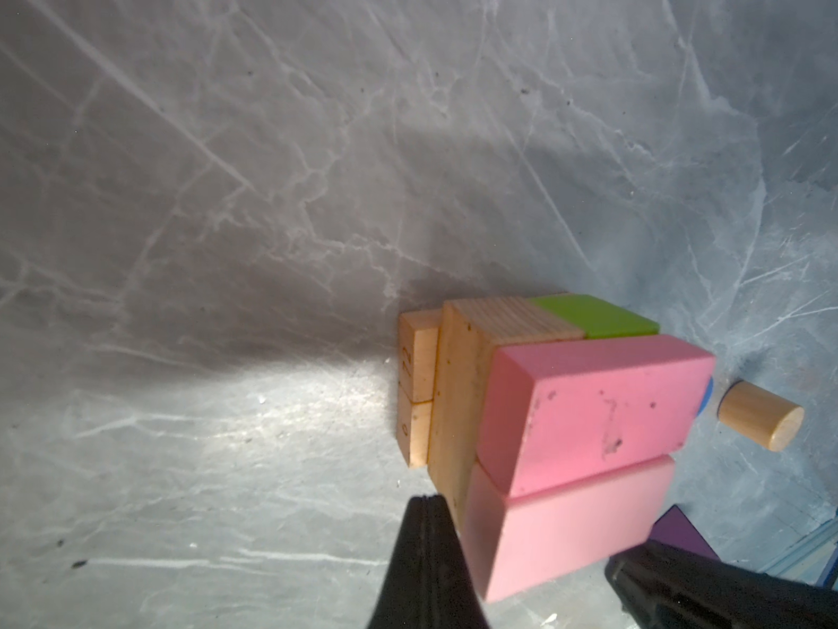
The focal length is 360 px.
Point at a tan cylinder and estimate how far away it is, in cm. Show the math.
Location: (760, 415)
Opposite edges: (749, 437), (771, 392)
Size in the image = sqrt((771 - 749)^2 + (437 - 392)^2) = 50 px
Actual size ≈ 2.9 cm
Distance from the camera = focal length * actual size / size in the image = 360 * 2.9 / 50 = 20.9 cm
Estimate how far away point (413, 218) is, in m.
0.112
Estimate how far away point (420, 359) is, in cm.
11.2
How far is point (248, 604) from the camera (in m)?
0.135
